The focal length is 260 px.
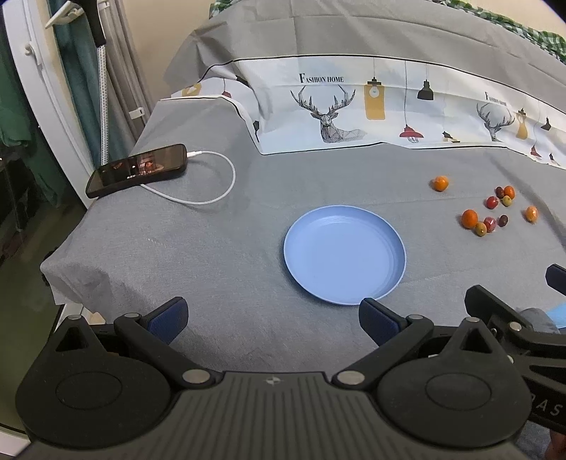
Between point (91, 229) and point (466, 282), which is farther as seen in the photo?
point (466, 282)

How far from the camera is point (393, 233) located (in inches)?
16.53

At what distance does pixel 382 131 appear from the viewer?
669 millimetres

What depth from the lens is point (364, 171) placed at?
568mm

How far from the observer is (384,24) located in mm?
510

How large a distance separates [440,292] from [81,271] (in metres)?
0.51

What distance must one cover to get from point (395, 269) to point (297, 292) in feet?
0.53

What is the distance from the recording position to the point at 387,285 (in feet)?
1.22

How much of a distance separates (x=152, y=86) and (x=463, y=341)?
3.913 feet

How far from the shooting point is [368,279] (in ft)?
1.27

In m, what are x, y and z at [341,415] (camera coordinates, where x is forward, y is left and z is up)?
(0.046, -0.014, -0.039)

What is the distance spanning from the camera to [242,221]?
427 mm

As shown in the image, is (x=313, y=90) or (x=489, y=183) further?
(x=313, y=90)

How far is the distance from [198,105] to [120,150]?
491 millimetres

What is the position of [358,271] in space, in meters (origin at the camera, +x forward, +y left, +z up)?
(0.398, -0.131, -0.057)

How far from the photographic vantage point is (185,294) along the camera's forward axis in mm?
276

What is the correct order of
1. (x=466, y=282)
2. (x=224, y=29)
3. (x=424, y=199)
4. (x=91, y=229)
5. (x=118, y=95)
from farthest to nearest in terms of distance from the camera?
(x=118, y=95), (x=224, y=29), (x=424, y=199), (x=466, y=282), (x=91, y=229)
